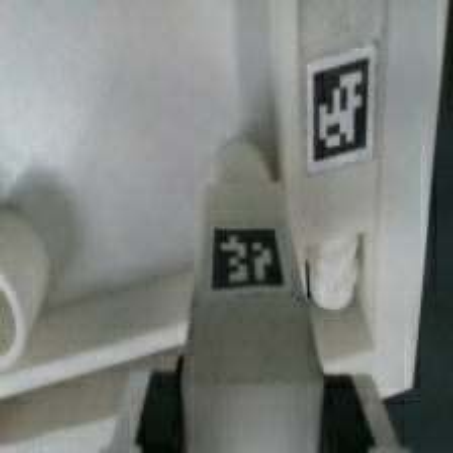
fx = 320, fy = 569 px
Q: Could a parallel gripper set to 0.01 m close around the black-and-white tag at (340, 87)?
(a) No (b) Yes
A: a
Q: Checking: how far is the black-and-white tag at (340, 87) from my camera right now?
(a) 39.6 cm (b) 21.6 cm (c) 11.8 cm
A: c
